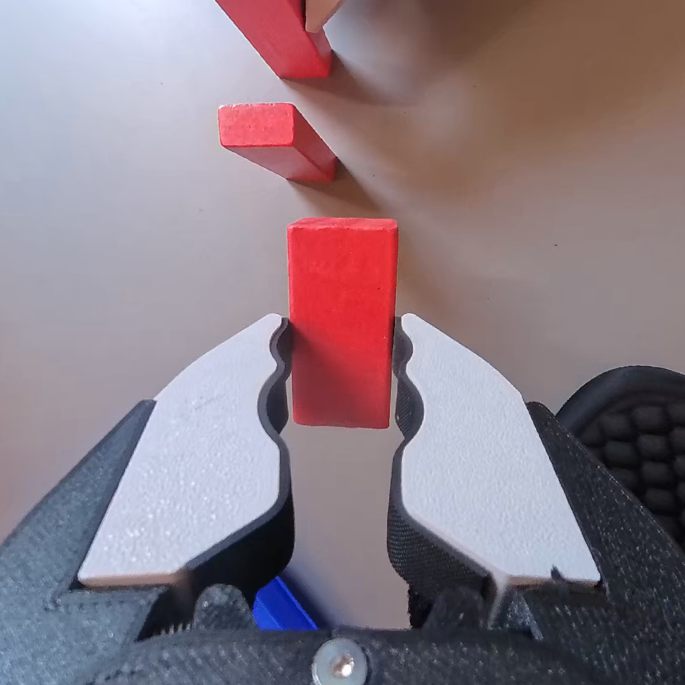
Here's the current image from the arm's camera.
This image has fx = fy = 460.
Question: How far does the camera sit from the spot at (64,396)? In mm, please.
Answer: The camera is 314 millimeters from the spot at (64,396).

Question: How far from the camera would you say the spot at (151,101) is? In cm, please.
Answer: Approximately 27 centimeters.

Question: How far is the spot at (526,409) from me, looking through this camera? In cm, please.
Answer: Close to 9 centimeters.

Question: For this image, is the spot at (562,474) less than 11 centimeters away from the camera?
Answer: yes

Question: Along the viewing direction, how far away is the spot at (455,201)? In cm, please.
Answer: Roughly 25 centimeters from the viewpoint.

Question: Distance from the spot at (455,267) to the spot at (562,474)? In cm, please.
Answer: Approximately 20 centimeters.

